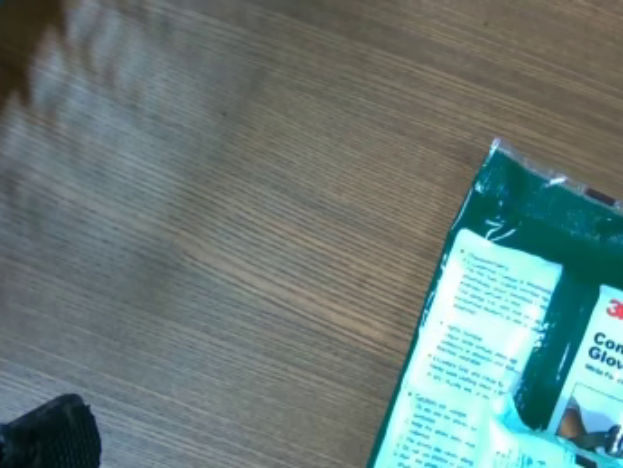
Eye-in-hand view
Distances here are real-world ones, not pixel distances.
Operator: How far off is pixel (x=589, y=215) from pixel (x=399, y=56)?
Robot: roughly 12.3 centimeters
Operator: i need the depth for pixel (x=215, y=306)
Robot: roughly 28.0 centimeters
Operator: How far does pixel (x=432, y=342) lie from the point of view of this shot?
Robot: roughly 25.5 centimeters
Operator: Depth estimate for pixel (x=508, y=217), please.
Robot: roughly 26.5 centimeters
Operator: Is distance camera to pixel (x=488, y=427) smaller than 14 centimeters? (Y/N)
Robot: N
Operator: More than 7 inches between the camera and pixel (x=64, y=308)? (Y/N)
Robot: Y
